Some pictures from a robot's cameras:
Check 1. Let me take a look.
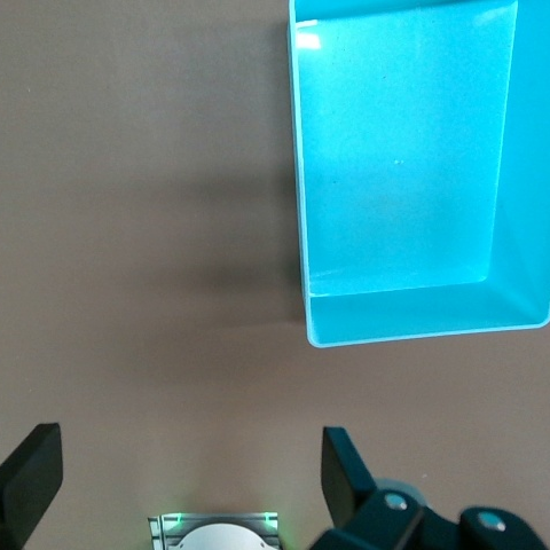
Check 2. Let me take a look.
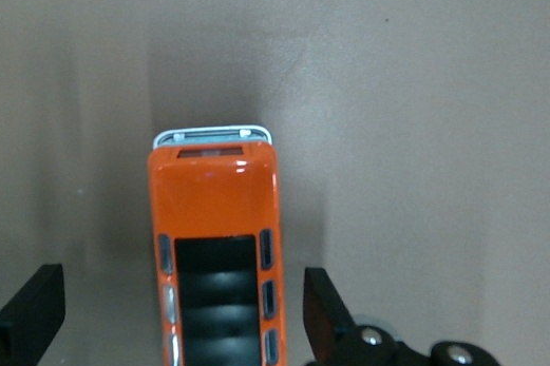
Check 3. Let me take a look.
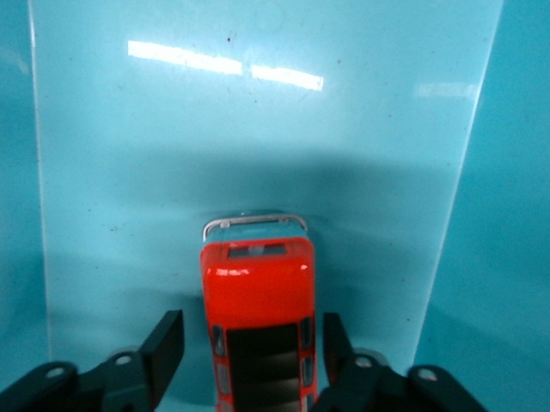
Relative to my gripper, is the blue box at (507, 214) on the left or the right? right
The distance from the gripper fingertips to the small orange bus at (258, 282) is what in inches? 1.8 inches
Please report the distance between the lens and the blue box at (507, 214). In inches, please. 5.6 inches
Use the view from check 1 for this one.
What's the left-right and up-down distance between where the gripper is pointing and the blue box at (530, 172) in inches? 12.5 inches to the right / 5.2 inches up
